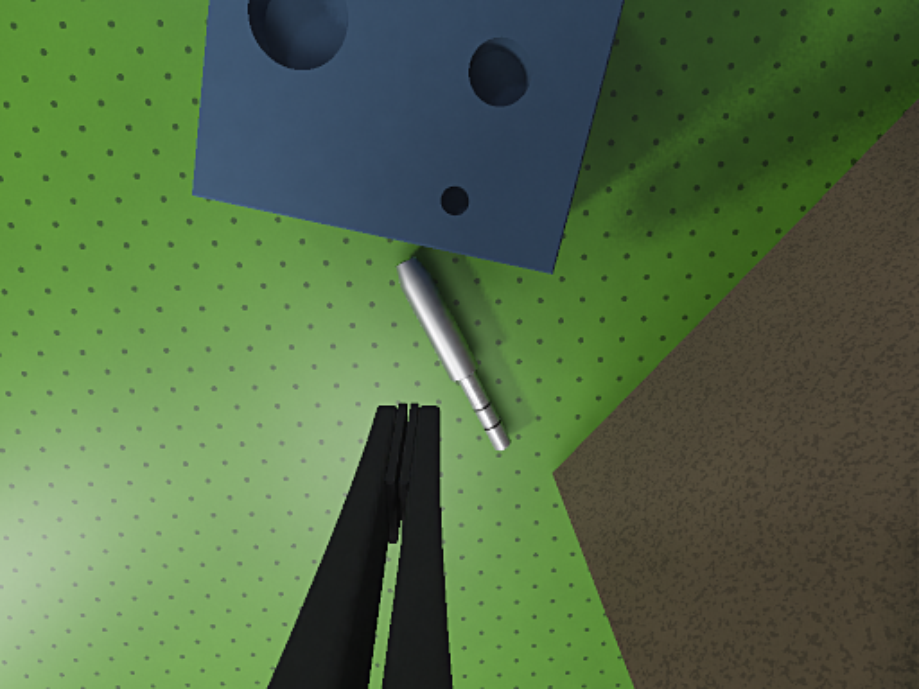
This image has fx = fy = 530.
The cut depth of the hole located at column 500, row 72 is 0.9 centimeters.
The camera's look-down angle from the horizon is 75°.
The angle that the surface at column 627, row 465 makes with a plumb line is 0°.
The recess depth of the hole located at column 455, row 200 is 0.6 centimeters.
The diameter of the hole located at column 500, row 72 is 1.2 centimeters.
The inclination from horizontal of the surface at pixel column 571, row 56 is 0°.
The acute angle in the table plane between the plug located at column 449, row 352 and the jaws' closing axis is 63°.
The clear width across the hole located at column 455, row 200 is 0.6 centimeters.
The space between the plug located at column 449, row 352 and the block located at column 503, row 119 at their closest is 0.8 centimeters.
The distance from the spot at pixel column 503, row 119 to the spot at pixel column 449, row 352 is 7.9 centimeters.
